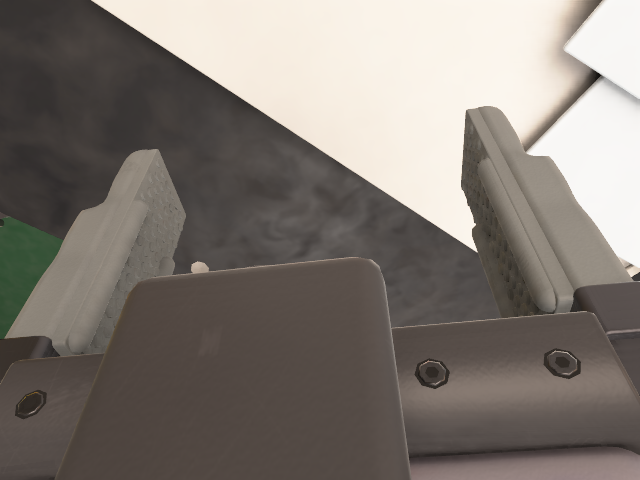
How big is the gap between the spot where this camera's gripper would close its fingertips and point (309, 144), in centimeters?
18.8

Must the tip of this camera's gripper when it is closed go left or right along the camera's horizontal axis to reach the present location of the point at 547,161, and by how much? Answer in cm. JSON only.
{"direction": "right", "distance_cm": 5.7}

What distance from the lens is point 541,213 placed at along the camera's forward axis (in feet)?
0.34

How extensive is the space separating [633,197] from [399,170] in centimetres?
16.5

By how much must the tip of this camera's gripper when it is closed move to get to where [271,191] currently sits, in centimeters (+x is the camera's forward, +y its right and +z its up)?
(21.0, -3.5, 1.3)

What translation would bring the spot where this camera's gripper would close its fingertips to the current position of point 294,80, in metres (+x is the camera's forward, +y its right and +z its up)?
(0.135, -0.014, 0.073)

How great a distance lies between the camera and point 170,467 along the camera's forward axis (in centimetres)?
4.1

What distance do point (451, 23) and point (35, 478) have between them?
27.9cm

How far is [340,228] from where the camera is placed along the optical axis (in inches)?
15.38

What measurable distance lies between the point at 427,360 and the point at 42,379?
0.06 metres

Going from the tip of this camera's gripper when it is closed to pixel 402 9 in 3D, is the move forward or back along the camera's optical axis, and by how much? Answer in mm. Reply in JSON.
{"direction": "forward", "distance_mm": 108}

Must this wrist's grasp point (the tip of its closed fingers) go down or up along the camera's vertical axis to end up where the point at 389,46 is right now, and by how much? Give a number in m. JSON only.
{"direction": "up", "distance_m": 0.088}

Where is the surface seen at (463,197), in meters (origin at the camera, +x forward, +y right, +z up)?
(0.350, 0.105, 0.031)

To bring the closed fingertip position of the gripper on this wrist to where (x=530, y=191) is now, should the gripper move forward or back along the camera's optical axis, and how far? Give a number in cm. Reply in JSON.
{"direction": "back", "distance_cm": 4.8}

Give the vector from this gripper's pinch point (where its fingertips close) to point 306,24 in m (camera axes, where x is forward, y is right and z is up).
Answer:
(0.113, -0.006, 0.097)

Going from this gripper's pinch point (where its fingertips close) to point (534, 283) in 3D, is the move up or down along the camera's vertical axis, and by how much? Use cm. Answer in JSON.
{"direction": "down", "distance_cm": 3.2}

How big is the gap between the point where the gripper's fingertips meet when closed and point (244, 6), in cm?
15.5

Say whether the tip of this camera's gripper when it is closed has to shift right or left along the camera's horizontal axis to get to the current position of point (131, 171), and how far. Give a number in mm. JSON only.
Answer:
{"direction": "left", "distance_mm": 54}

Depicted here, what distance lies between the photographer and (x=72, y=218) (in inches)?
15.09

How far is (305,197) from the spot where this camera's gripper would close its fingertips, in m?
0.21
